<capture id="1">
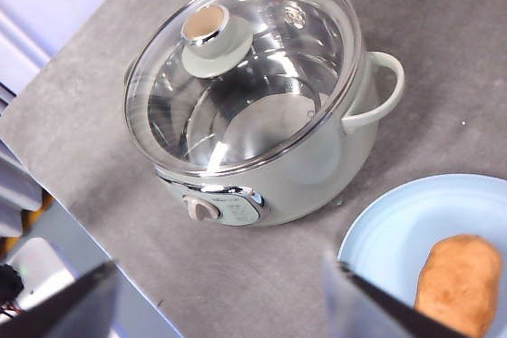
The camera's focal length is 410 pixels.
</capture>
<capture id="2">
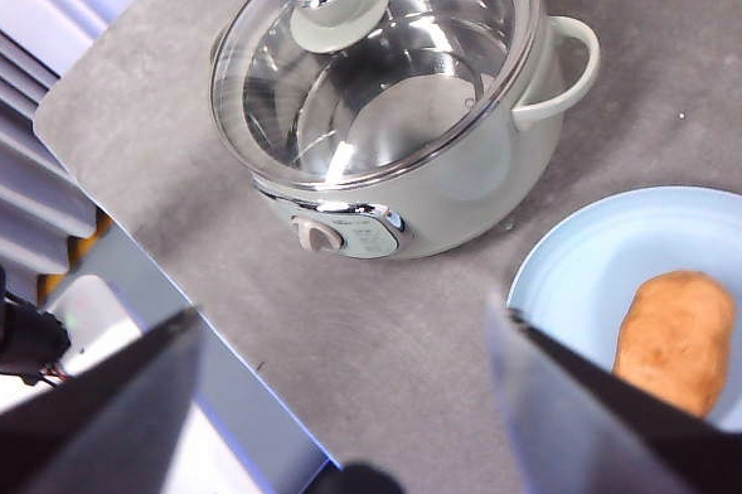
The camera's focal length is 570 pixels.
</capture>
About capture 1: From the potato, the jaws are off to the left as seen in the photo.
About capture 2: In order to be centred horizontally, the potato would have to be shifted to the left.
